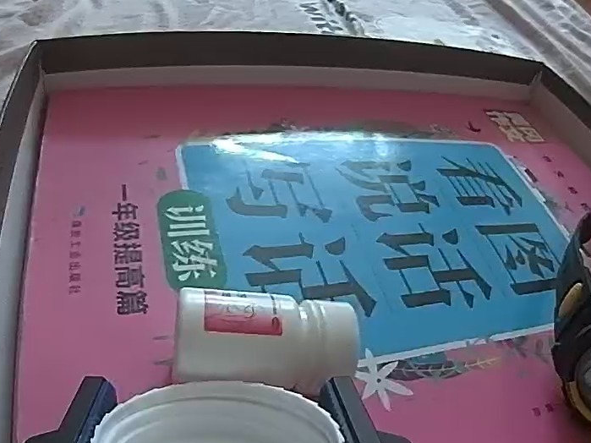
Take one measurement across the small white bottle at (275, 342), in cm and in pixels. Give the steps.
Real span ≈ 4.6 cm
Endpoints: (175, 332), (358, 351)
Span in the image = √((358 − 175)² + (351 − 332)²) = 184 px
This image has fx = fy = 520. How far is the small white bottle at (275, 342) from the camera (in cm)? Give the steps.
Distance from the camera = focal length × real span ÷ span in the image = 520 × 4.6 ÷ 184 = 13.0 cm
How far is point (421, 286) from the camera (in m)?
0.173
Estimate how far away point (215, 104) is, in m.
0.239
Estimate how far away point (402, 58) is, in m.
0.260
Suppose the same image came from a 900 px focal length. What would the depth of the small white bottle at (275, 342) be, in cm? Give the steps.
Distance from the camera = focal length × real span ÷ span in the image = 900 × 4.6 ÷ 184 = 22.5 cm
